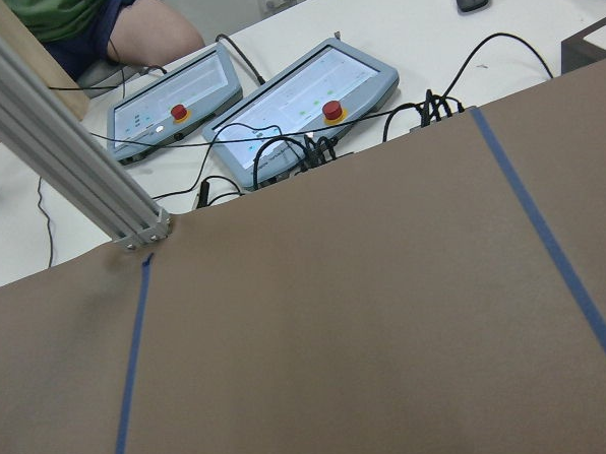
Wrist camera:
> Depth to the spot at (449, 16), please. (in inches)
30.9
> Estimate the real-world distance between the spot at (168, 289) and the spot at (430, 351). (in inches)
11.9
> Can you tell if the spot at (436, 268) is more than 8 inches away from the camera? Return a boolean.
true
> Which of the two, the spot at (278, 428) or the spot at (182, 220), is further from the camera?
spot at (182, 220)
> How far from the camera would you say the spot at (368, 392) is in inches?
14.1
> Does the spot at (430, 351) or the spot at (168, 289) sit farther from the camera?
spot at (168, 289)
